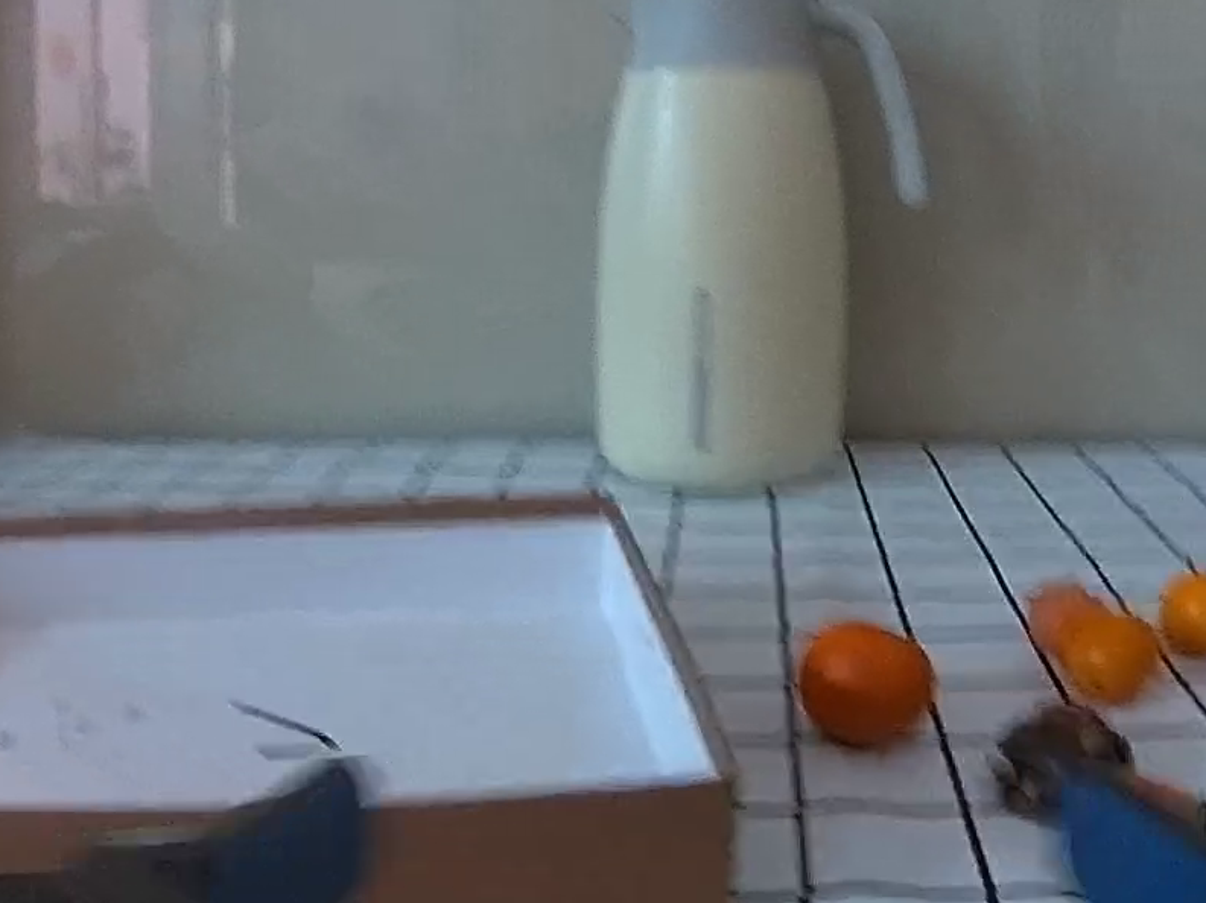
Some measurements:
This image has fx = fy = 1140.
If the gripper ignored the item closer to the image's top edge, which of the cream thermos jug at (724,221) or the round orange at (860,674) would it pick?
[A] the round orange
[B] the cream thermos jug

[A] the round orange

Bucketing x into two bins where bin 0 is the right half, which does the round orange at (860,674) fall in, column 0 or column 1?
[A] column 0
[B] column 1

[A] column 0

